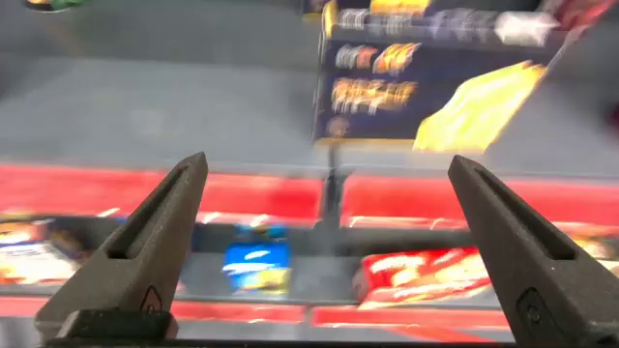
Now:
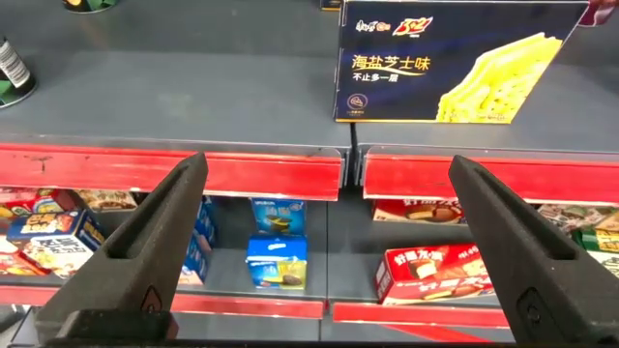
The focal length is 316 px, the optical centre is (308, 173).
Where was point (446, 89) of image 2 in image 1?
[427, 114]
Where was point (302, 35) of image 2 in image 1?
[283, 44]
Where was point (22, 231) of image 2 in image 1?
out of view
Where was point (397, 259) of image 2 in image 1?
[374, 266]
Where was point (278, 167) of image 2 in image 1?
[257, 190]
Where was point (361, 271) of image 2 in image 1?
[340, 277]
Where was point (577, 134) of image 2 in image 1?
[551, 157]
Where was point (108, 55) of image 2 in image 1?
[75, 61]
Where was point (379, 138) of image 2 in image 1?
[359, 161]
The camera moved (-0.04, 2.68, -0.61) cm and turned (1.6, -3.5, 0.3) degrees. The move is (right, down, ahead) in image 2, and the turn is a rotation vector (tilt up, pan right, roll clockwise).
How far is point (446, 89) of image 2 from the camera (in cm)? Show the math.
Match in image 1: (427, 114)
Lens distortion: small
With the camera's turn undone = (427, 114) rotated by (-1.6, 3.5, -0.3) degrees = (449, 121)
Shift in y = 121 - 89 = 32 px
Pixels from centre = 121 - 173 = -52 px
Depth = (focal length * move down - pixels from centre * move ahead) / shift = (316 * 2.68 - (-52) * (-0.61)) / 32 = (846.88 - 31.72) / 32 = 815.16 / 32 = 25.5 cm
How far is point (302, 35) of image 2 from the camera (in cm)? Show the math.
Match in image 1: (283, 44)
Lens distortion: small
With the camera's turn undone = (283, 44) rotated by (-1.6, 3.5, -0.3) degrees = (302, 55)
Shift in y = 55 - 35 = 20 px
Pixels from centre = 55 - 173 = -118 px
Depth = (focal length * move down - pixels from centre * move ahead) / shift = (316 * 2.68 - (-118) * (-0.61)) / 20 = (846.88 - 71.98) / 20 = 774.9 / 20 = 38.7 cm
